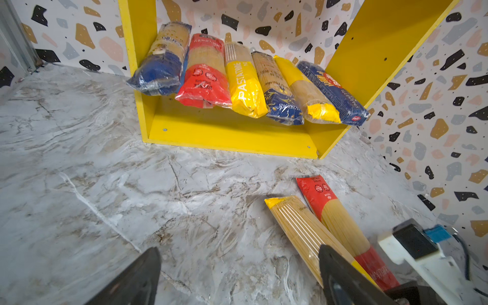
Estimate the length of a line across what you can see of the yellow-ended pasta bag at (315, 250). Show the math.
Physical size ~ 7.2 cm
Endpoints: (303, 261), (333, 235)
Apparent size = sqrt((333 - 303)**2 + (261 - 235)**2) = 40 px
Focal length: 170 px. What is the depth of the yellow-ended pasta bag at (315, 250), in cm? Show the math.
Distance from the camera = focal length * physical size / apparent size = 170 * 7.2 / 40 = 30.6 cm
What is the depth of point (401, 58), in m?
0.345
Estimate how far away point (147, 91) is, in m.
0.268
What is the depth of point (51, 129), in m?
0.350
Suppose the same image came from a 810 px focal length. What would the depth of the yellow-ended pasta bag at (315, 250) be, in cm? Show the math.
Distance from the camera = focal length * physical size / apparent size = 810 * 7.2 / 40 = 145.8 cm
